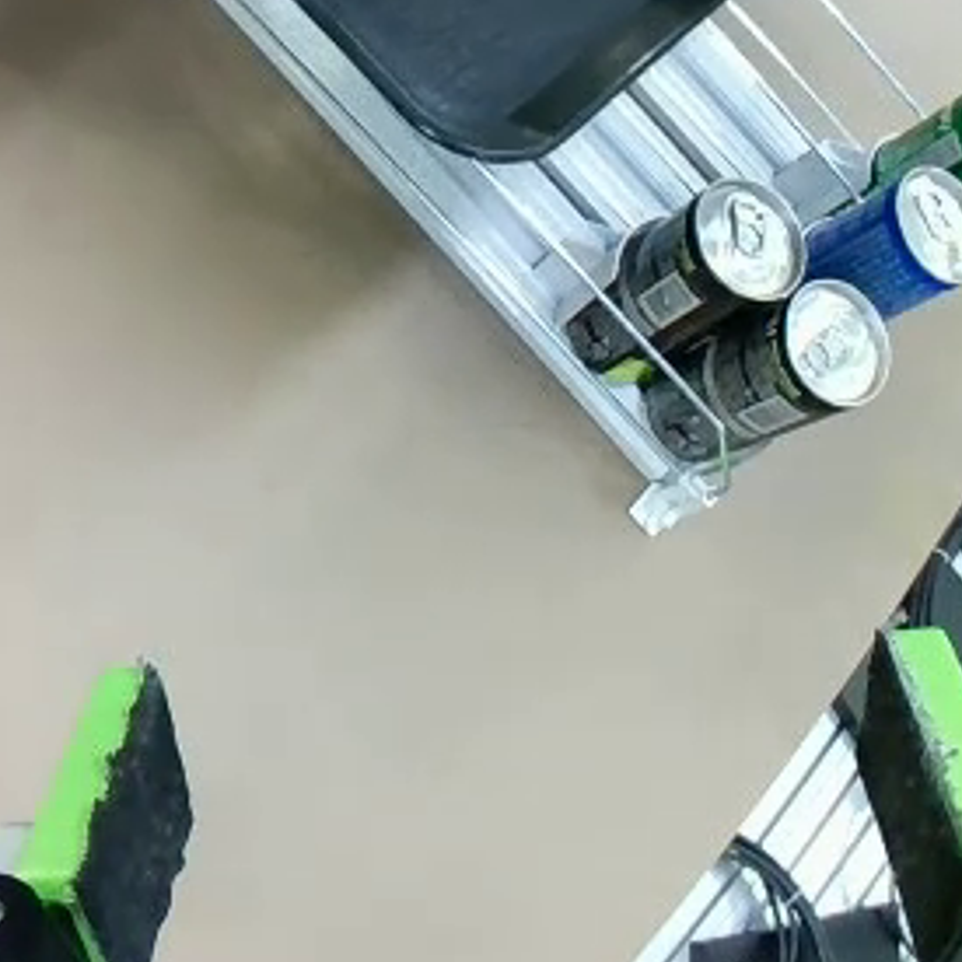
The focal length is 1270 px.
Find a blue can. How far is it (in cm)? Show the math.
Pixel: (911, 243)
Edges: (869, 198), (929, 297)
Span in pixels = sqrt((929 - 869)^2 + (297 - 198)^2) = 116 px
Actual span ≈ 4.8 cm
Distance = focal length * actual span / span in pixels = 1270 * 4.8 / 116 = 52.6 cm
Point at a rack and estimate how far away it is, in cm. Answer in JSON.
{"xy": [533, 232], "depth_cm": 58.3}
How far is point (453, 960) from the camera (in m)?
0.477
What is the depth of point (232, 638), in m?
0.487
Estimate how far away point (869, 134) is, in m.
0.698
